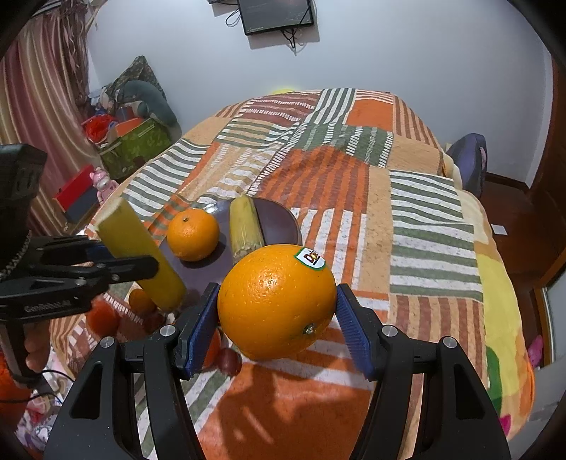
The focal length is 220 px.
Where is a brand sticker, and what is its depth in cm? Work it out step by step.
Location: (307, 256)
Edges: (299, 251), (323, 267)
Size in pixels = sqrt((323 - 299)^2 + (267 - 251)^2) = 29 px
Actual size: about 1.4 cm
Depth = focal length * actual size / size in pixels = 220 * 1.4 / 29 = 10.6 cm
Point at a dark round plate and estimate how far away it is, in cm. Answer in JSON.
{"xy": [279, 227], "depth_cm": 26.5}
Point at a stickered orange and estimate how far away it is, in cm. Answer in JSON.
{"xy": [278, 296], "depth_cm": 9.1}
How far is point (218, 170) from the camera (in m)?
0.424
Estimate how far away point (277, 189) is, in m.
0.329
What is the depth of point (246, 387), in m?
0.145
